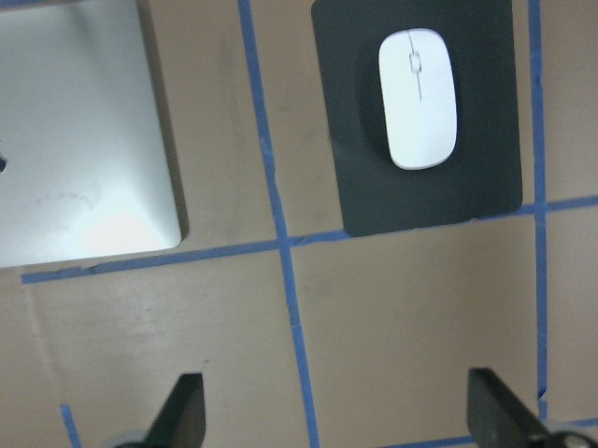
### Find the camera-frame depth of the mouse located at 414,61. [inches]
Roughly 13.6 in

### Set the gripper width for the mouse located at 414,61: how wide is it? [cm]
Roughly 5.8 cm

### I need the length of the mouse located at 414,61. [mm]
Roughly 111 mm

